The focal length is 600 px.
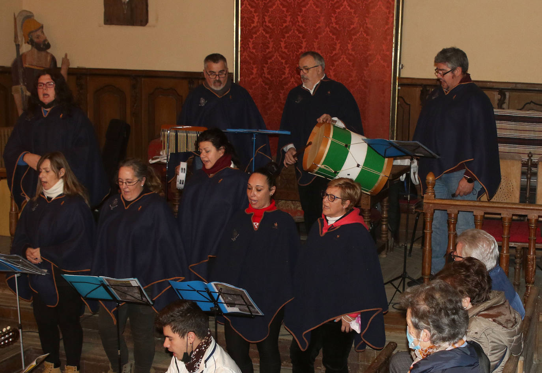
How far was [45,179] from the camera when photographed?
4242 millimetres

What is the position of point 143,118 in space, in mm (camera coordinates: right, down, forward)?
(-1711, -918, 7984)

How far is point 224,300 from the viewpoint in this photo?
3490 mm

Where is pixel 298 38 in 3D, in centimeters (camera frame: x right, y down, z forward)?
(33, -183, 732)

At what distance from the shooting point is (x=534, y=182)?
6.13 metres

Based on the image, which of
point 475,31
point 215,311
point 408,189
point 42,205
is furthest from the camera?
point 475,31

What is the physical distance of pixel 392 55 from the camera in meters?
6.98

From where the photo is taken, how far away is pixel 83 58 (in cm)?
812

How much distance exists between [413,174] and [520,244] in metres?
0.97

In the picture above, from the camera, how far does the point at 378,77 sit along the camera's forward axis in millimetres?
7055

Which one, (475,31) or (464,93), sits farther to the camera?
(475,31)

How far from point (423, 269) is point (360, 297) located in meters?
1.01

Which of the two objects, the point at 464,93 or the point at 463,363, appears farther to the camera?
the point at 464,93

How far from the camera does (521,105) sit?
263 inches

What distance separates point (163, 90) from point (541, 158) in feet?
15.7

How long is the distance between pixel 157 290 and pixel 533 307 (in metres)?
2.45

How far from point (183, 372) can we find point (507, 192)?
3.40 m

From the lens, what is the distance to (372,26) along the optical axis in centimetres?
700

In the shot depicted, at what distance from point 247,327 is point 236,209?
88 centimetres

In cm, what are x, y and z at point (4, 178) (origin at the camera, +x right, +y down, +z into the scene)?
(-265, -8, 591)

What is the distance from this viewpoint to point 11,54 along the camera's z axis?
8148 mm

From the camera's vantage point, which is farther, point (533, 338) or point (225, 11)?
point (225, 11)

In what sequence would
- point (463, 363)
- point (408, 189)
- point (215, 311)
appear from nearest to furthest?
point (463, 363) → point (215, 311) → point (408, 189)
